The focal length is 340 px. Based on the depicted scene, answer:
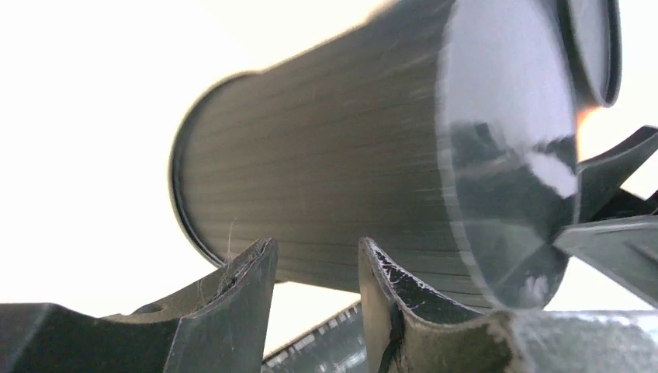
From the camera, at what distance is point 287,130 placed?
18.5cm

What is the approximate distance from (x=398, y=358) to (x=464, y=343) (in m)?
0.027

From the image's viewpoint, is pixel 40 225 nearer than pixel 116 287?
Yes

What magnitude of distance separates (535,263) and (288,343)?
30.2 centimetres

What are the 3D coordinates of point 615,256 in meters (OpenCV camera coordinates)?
(0.161, 0.038, 0.188)

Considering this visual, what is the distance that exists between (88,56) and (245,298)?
11.47 inches

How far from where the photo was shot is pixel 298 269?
20.9cm

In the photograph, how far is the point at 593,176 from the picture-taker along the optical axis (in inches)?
10.48

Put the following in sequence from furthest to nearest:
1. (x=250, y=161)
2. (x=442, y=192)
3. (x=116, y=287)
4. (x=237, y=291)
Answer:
(x=116, y=287), (x=250, y=161), (x=442, y=192), (x=237, y=291)

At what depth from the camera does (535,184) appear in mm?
179

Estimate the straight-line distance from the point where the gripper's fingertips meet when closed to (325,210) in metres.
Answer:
0.029

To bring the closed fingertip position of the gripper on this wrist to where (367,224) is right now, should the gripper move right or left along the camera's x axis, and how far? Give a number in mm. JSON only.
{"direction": "right", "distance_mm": 23}

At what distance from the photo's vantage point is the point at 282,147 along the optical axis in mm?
188

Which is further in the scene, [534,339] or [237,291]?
[237,291]

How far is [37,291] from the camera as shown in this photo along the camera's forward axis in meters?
0.249

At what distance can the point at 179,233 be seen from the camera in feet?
1.040

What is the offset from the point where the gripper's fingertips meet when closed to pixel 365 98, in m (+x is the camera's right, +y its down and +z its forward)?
(0.022, -0.065, 0.001)

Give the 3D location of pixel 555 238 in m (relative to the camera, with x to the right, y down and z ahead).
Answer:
(0.130, 0.028, 0.195)

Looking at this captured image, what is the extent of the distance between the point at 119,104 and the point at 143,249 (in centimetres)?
12.9

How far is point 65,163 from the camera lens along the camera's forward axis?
263 millimetres

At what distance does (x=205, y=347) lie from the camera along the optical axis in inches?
2.57

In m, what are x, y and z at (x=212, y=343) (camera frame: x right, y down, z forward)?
(-0.025, 0.032, 0.069)

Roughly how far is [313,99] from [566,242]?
6.58 inches

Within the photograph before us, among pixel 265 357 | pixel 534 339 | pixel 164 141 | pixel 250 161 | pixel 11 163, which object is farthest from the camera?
pixel 265 357

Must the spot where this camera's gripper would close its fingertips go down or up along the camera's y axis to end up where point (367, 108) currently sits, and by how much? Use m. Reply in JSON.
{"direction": "up", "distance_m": 0.060}

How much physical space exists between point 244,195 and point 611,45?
505 mm

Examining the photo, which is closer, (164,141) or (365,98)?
(365,98)
